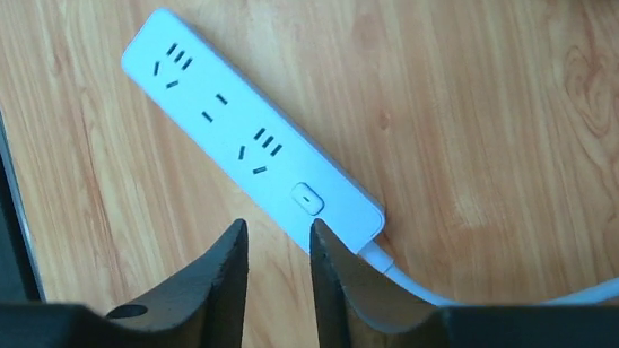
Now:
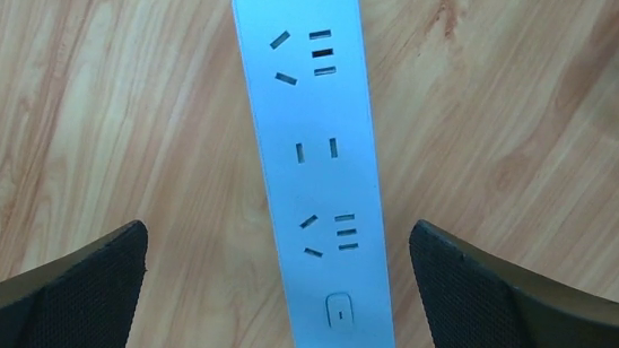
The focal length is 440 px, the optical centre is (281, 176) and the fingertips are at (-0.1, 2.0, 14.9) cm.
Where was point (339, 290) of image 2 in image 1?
[295, 183]
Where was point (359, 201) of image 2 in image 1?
[258, 116]
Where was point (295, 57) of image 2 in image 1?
[168, 69]
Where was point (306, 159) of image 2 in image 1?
[213, 117]
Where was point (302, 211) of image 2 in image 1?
[233, 149]
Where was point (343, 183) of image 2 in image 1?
[242, 113]
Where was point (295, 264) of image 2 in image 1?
[255, 185]
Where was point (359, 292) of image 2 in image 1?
[308, 175]
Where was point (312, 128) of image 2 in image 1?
[202, 97]
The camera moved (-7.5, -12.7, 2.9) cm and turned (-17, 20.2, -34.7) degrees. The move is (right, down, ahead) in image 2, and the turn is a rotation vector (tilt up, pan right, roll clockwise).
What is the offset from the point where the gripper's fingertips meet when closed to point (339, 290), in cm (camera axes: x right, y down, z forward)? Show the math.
In image 1: (295, 183)
Lens distortion: small
With the camera's turn undone = (295, 183) rotated by (17, -20.2, 34.7) degrees = (176, 11)
Shift in y = 11 − 290 = -279 px
Pixels from centre = 11 − 176 = -165 px
Depth = (focal length × move down − pixels from centre × move ahead) ÷ shift = (440 × (-12.7) − (-165) × 2.9) ÷ (-279) = (-5588 − (-478.5)) ÷ (-279) = -5109.5 ÷ (-279) = 18.3 cm
Right of the camera = (x − centre x) × depth ÷ focal length = (339 − 281) × 18.3 ÷ 440 = 2.4 cm
Down from the camera = (y − centre y) × depth ÷ focal length = (290 − 176) × 18.3 ÷ 440 = 4.7 cm
From the fingertips = (right, down, depth) − fingertips = (2.4, 4.7, 18.3) − (-0.1, 2.0, 14.9) = (2.5, 2.7, 3.4) cm
Is that point where the fingertips would close? no
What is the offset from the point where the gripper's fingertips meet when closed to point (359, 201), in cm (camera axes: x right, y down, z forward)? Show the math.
In image 1: (258, 116)
Lens distortion: small
With the camera's turn undone = (258, 116) rotated by (17, -20.2, 34.7) degrees = (182, -83)
Shift in y = -83 − 201 = -284 px
Pixels from centre = -83 − 176 = -259 px
Depth = (focal length × move down − pixels from centre × move ahead) ÷ shift = (440 × (-12.7) − (-259) × 2.9) ÷ (-284) = (-5588 − (-751.1)) ÷ (-284) = -4836.9 ÷ (-284) = 17.0 cm
Right of the camera = (x − centre x) × depth ÷ focal length = (359 − 281) × 17.0 ÷ 440 = 3.0 cm
Down from the camera = (y − centre y) × depth ÷ focal length = (201 − 176) × 17.0 ÷ 440 = 1.0 cm
From the fingertips = (right, down, depth) − fingertips = (3.0, 1.0, 17.0) − (-0.1, 2.0, 14.9) = (3.1, -1.0, 2.1) cm
Is that point where the fingertips would close? no
